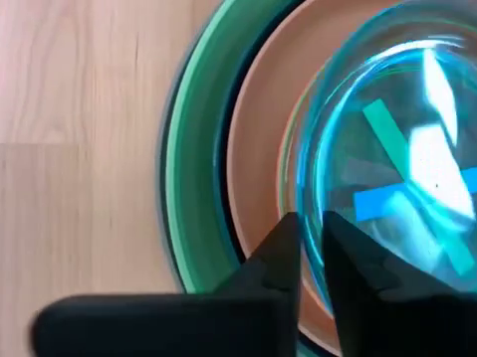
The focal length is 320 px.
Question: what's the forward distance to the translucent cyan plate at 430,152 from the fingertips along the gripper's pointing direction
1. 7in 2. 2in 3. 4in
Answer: 2.

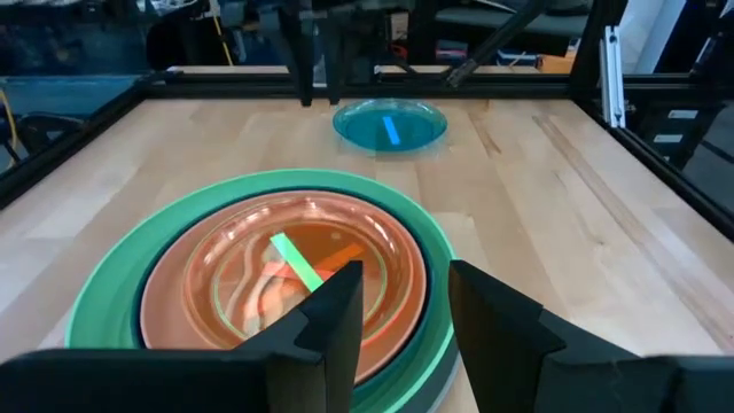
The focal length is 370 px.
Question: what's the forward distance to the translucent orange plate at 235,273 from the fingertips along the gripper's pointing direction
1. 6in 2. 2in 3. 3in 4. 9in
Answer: 1.

